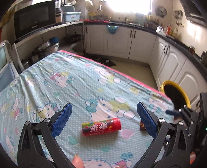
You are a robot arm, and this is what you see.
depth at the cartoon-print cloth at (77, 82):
28.5cm
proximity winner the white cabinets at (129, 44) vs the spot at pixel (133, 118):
The spot at pixel (133, 118)
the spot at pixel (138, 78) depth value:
120.1cm
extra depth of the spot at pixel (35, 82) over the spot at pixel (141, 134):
11.0cm
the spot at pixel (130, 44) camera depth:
119.9cm
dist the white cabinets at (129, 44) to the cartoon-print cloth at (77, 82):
125.8cm
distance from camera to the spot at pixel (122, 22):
128.5cm
